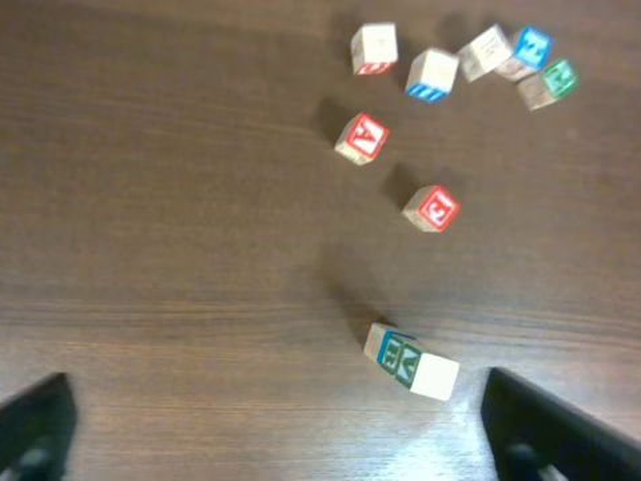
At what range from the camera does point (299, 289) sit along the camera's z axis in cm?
38.9

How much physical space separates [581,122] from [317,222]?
292mm

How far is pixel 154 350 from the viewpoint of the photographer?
14.11 inches

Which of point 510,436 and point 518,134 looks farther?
point 518,134

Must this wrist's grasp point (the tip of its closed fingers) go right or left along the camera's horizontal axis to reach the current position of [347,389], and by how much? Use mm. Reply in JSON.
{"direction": "right", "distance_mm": 34}

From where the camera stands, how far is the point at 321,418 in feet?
1.303

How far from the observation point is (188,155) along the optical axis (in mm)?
362

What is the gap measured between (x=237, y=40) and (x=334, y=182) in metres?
0.149

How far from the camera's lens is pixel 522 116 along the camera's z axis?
1.446 feet

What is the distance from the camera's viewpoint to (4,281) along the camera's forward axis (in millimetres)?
327

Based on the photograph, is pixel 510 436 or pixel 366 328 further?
pixel 366 328

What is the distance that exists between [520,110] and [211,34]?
301 millimetres

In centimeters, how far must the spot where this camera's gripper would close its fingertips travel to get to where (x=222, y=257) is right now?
28.7

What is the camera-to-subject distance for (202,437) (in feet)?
1.216

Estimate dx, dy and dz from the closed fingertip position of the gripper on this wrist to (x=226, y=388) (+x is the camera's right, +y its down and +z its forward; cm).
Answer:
(-7.4, 9.6, 28.0)

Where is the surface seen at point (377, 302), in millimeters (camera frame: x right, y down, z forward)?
(51, 58, 408)

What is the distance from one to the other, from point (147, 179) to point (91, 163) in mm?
47

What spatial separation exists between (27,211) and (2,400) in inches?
6.12

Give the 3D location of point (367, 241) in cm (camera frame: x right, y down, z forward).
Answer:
(4.2, 0.1, 40.4)

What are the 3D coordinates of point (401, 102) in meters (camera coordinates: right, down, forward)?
(0.074, -0.128, 0.409)

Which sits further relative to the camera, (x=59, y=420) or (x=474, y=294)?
(x=474, y=294)

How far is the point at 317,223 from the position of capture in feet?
1.285

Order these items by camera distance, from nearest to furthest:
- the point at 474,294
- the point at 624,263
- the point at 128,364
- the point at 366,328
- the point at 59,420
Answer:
the point at 59,420 < the point at 128,364 < the point at 366,328 < the point at 474,294 < the point at 624,263

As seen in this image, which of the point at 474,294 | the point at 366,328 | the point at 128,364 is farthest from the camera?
the point at 474,294

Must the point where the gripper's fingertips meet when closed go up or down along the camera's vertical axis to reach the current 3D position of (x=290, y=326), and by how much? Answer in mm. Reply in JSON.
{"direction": "down", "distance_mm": 43}

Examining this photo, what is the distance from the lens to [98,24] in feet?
1.117

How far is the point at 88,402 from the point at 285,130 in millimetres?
287
